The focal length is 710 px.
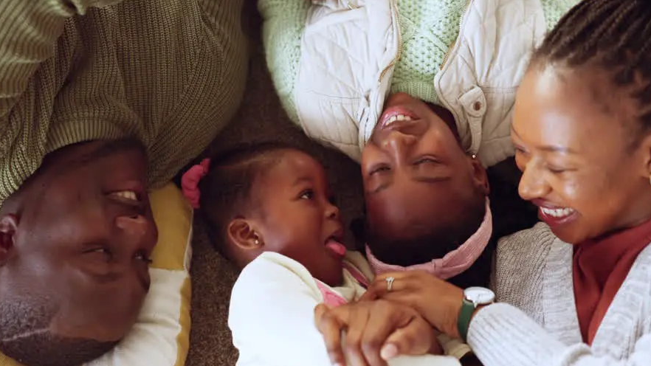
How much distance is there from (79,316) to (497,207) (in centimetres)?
76

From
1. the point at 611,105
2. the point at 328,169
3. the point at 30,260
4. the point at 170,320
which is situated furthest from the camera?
the point at 328,169

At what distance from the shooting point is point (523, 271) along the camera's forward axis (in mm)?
1161

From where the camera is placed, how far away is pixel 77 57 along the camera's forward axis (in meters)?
1.16

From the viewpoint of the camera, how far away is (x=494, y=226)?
1320 mm

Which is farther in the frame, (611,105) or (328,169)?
(328,169)

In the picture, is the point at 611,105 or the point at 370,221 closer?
the point at 611,105

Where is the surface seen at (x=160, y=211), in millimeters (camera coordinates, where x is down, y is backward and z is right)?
(53, -1322, -307)

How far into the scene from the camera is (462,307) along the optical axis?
990 mm

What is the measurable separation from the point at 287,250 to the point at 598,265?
1.60ft

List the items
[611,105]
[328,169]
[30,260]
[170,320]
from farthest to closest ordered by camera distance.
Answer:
[328,169] > [170,320] > [30,260] > [611,105]

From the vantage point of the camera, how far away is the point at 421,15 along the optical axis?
1252mm

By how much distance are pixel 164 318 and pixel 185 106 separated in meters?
0.38

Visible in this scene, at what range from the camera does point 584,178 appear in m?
0.90

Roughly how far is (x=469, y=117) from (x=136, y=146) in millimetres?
576

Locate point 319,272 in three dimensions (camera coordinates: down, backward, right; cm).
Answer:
(15, -117, -1)

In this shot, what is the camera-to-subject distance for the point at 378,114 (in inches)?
48.6

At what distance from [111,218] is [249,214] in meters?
0.22

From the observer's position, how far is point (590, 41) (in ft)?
2.87

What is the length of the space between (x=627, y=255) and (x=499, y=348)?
0.25 m

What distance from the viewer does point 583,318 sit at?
1043mm

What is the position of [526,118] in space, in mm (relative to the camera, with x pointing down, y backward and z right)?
(-85, -926, 264)

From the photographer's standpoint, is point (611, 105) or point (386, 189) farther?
point (386, 189)
